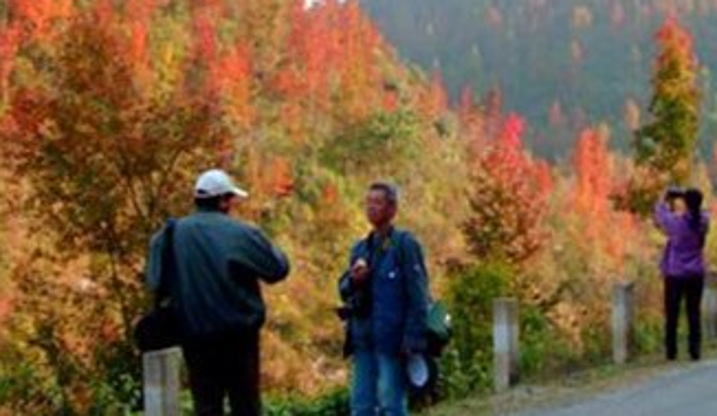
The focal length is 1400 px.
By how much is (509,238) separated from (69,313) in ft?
113

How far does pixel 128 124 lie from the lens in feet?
76.8

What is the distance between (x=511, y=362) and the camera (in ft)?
45.8

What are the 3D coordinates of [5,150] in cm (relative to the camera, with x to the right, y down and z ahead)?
(-605, -100, 2498)

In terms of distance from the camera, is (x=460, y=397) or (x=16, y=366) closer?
(x=460, y=397)

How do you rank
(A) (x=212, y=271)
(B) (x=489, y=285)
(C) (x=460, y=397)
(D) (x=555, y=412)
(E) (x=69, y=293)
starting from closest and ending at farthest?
(A) (x=212, y=271) → (D) (x=555, y=412) → (C) (x=460, y=397) → (B) (x=489, y=285) → (E) (x=69, y=293)

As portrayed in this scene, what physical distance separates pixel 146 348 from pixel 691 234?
310 inches

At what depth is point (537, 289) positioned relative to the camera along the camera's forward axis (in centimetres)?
3137

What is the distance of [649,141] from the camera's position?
168 ft

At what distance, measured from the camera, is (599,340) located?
1734 centimetres

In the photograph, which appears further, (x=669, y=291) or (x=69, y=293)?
(x=69, y=293)

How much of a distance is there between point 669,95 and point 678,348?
1411 inches

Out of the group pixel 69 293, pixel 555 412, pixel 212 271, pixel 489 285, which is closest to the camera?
pixel 212 271

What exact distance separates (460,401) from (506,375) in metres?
0.98

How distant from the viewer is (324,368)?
6034 cm

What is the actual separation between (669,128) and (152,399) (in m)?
43.2

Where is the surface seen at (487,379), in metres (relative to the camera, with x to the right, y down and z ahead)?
(1.40, 1.86, 15.13)

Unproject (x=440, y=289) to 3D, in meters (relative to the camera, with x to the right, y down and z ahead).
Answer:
(1.24, 1.22, 21.01)

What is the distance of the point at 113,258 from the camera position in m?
23.1

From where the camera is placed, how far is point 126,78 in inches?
967

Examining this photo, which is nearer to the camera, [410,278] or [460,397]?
[410,278]

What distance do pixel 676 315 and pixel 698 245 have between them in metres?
0.92

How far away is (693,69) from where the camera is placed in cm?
5244
